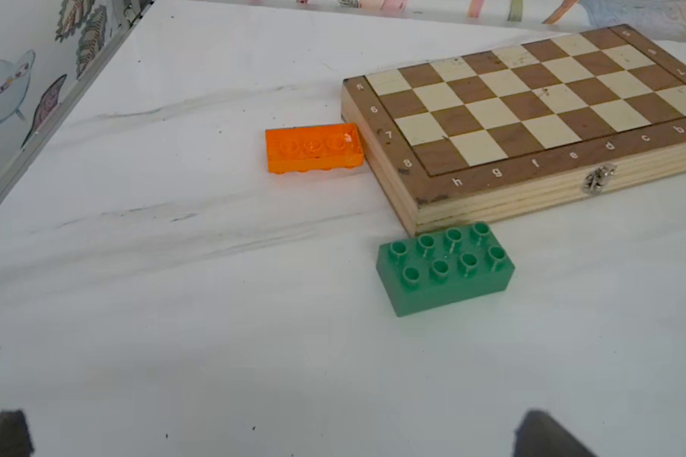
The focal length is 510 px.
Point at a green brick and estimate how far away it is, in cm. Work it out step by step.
Pixel: (445, 267)
Opposite edges: (382, 283), (505, 251)
Apparent span = √((505 - 382)² + (283 - 251)²) = 127 px
Actual span ≈ 6.7 cm
Distance = focal length · actual span / apparent span = 510 · 6.7 / 127 = 26.9 cm
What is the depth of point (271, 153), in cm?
34.5
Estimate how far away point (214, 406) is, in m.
0.242
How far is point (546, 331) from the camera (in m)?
0.262
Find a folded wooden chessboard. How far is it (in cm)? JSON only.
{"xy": [554, 121], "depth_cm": 32.8}
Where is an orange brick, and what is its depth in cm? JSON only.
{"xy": [314, 147], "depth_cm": 34.6}
